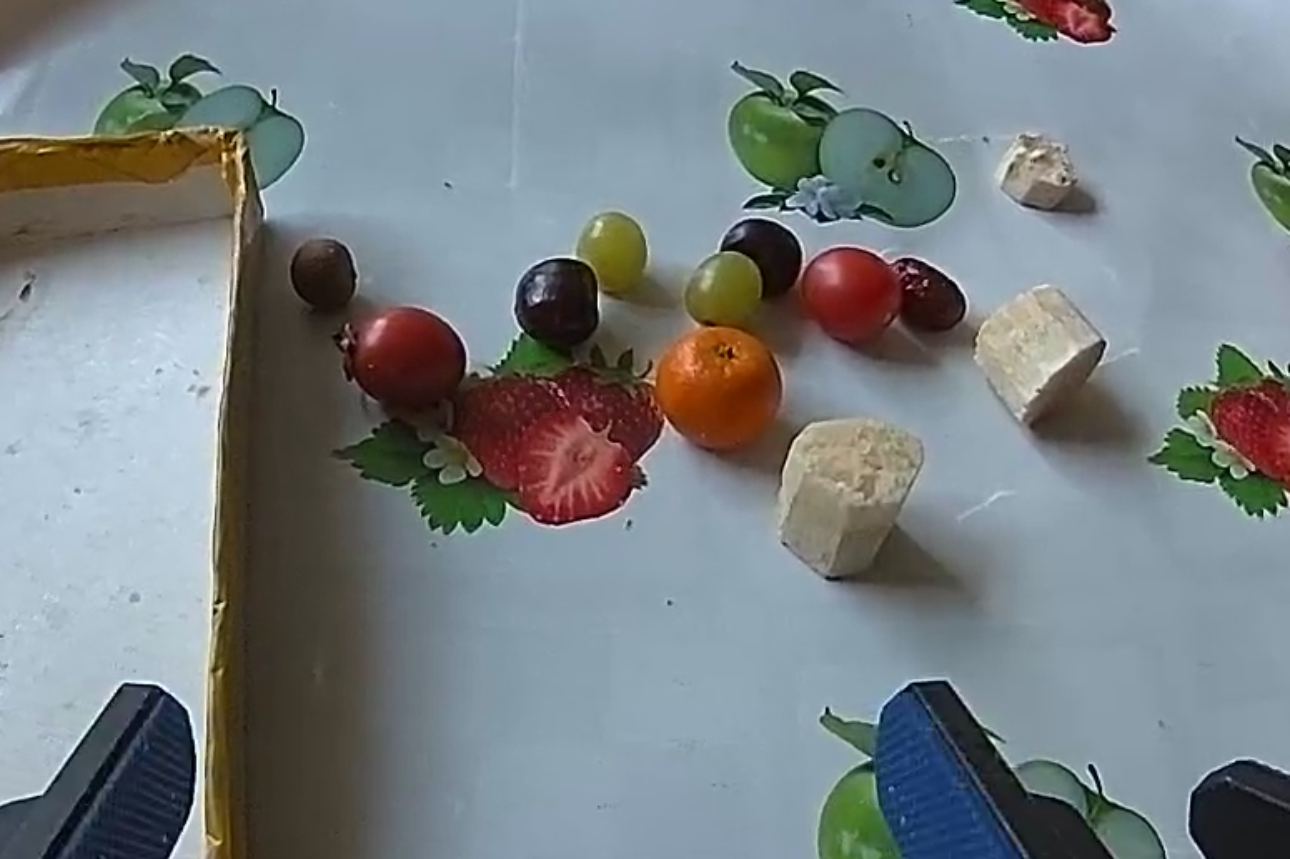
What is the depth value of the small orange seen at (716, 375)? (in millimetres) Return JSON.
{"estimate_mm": 279}
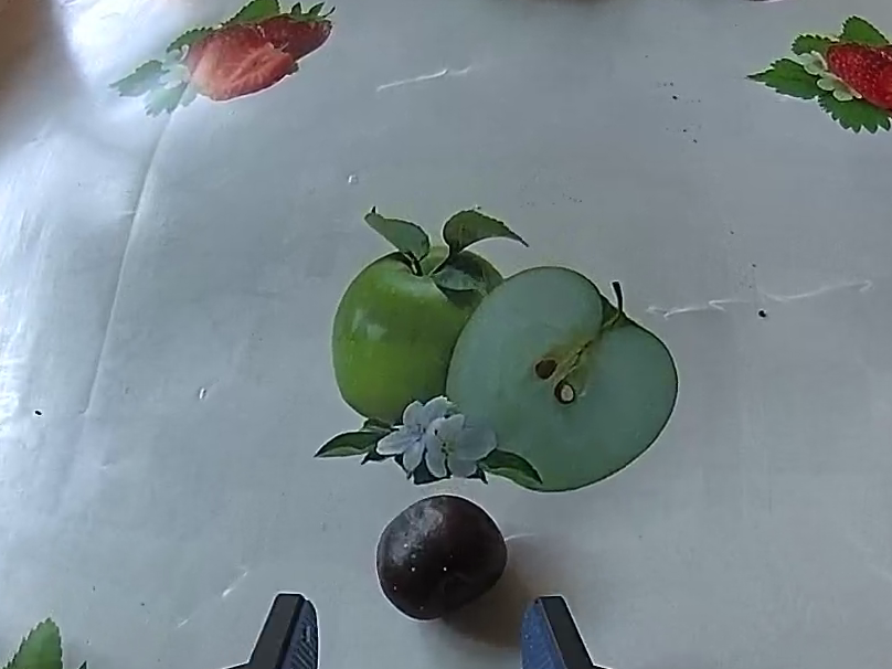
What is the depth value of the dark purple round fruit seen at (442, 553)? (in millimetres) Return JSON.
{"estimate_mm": 136}
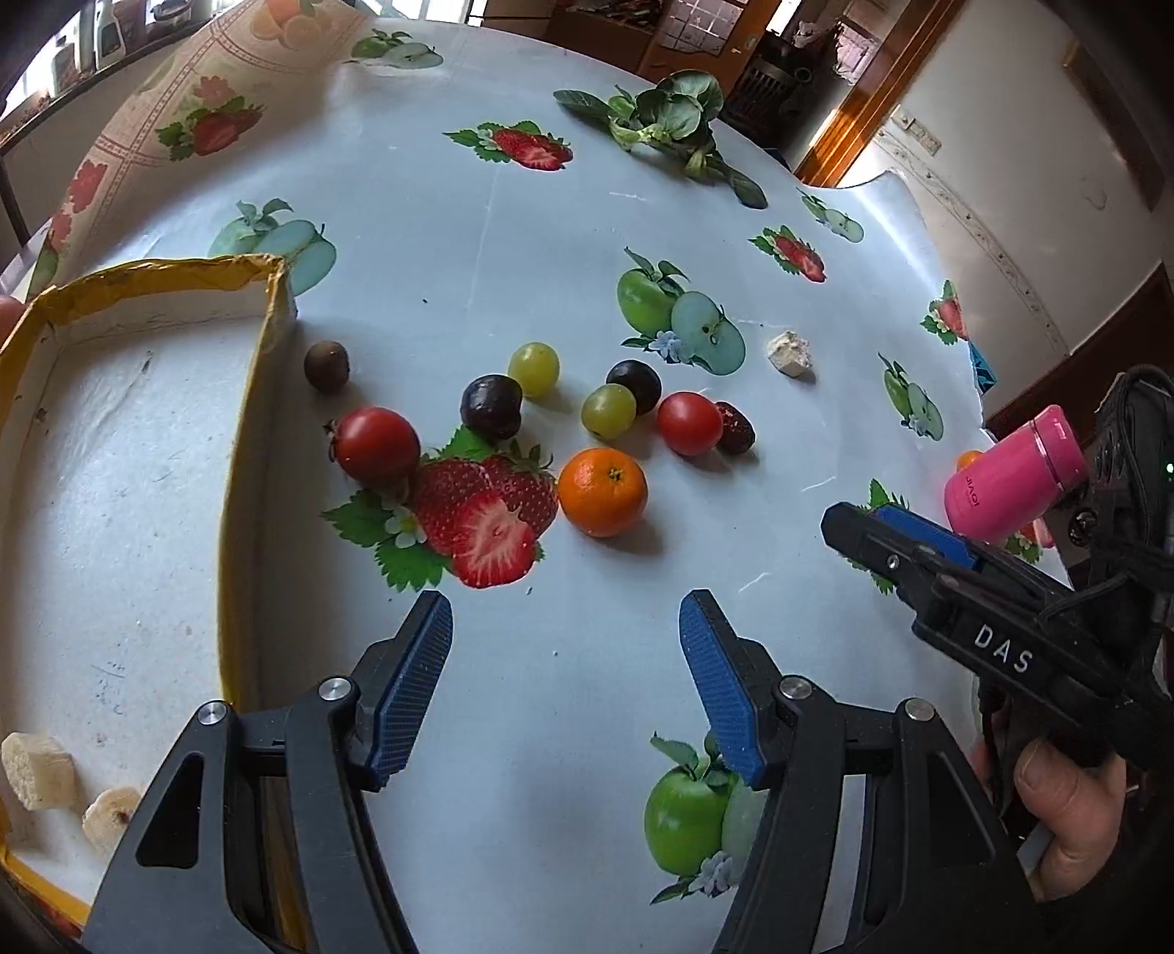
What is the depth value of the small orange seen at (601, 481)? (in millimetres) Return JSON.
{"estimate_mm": 168}
